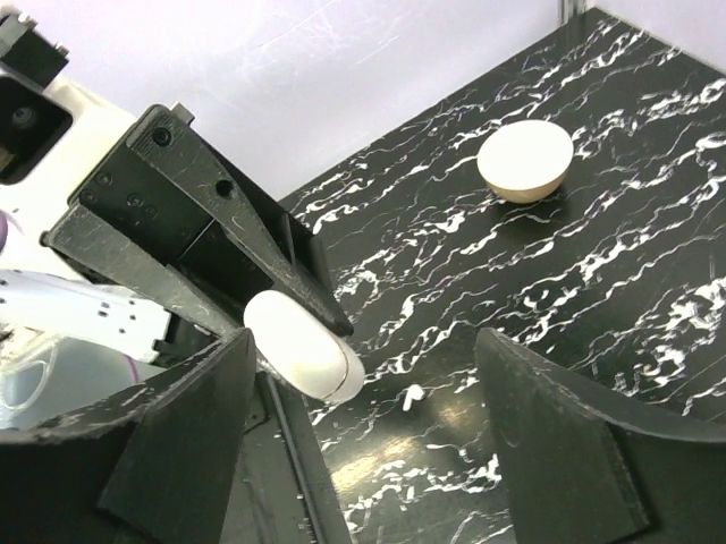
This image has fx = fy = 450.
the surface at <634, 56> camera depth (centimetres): 65.8
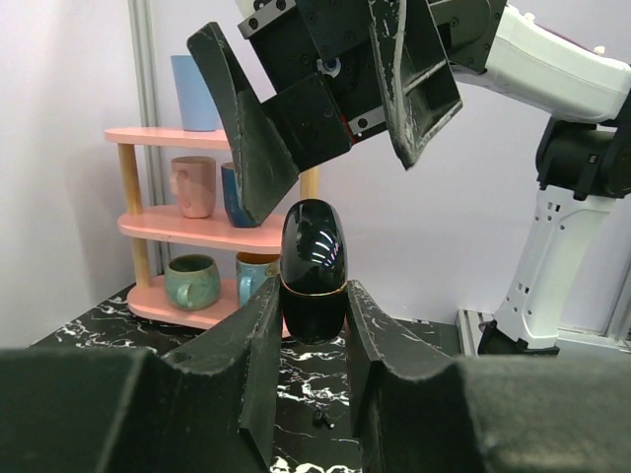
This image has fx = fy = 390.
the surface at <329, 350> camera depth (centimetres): 69.7
